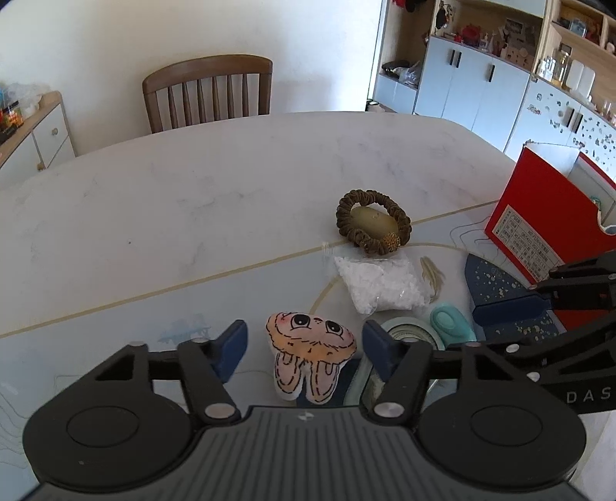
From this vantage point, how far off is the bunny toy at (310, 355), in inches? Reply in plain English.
The camera sees the bunny toy at (310, 355) at a depth of 5.5 in.
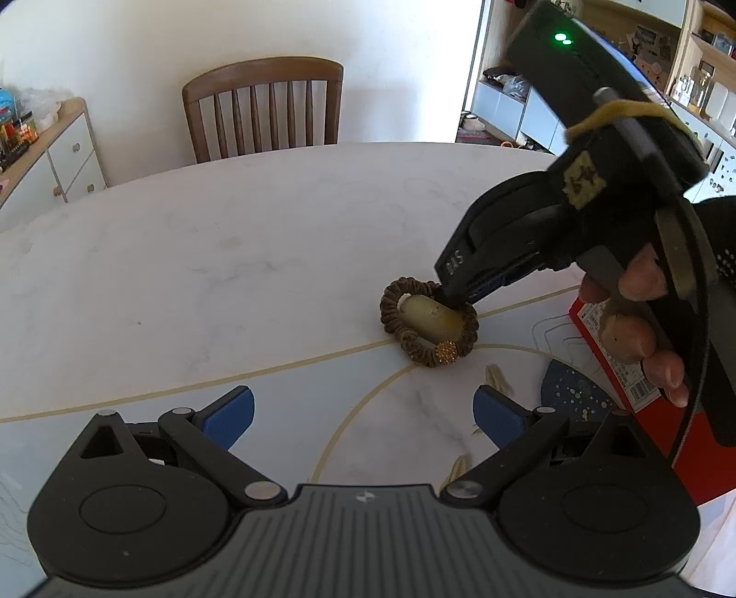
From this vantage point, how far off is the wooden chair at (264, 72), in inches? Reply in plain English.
The camera sees the wooden chair at (264, 72) at a depth of 30.0 in.
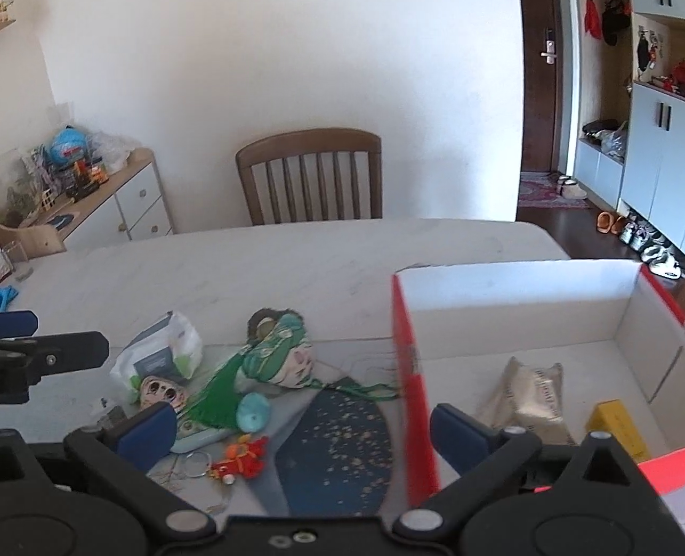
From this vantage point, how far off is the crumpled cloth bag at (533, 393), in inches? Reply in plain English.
The camera sees the crumpled cloth bag at (533, 393) at a depth of 11.9 in.
